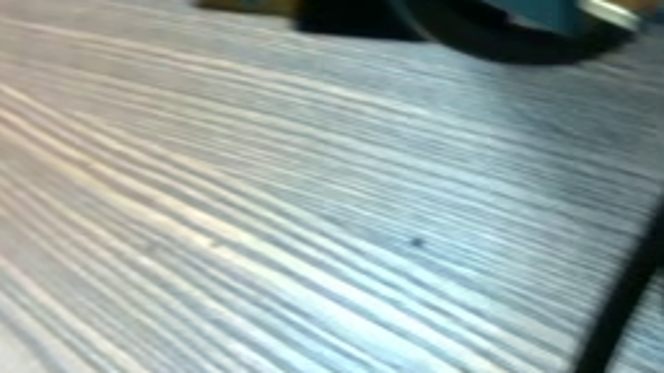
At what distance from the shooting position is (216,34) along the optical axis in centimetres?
24.6

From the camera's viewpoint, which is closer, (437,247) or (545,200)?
(545,200)

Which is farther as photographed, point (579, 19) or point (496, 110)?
point (496, 110)

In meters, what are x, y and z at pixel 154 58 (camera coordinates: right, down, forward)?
(-0.052, -0.039, 0.270)

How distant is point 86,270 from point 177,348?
55 millimetres

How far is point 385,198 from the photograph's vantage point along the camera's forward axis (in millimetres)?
213

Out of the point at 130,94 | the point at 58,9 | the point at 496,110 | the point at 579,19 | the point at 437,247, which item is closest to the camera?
the point at 579,19

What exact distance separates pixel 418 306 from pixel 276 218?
0.054 metres

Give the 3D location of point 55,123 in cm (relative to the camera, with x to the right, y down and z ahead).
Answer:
(-9.6, -2.2, 32.2)

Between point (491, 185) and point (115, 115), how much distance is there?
0.493ft

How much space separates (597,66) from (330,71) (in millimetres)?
76

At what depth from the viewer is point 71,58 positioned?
0.998ft

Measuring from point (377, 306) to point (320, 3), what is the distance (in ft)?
0.427

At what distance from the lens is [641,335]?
167 mm

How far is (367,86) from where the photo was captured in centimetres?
20.9

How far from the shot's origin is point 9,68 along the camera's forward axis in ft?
1.108

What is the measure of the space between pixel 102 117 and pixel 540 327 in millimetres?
175

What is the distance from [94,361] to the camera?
0.344 m

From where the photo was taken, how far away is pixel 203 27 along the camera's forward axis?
24.9 centimetres

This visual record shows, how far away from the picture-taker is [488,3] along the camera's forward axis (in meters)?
0.086

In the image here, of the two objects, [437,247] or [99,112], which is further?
[99,112]

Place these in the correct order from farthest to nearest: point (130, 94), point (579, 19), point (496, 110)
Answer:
point (130, 94)
point (496, 110)
point (579, 19)

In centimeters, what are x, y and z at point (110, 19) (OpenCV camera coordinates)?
(-6.8, -5.3, 28.2)
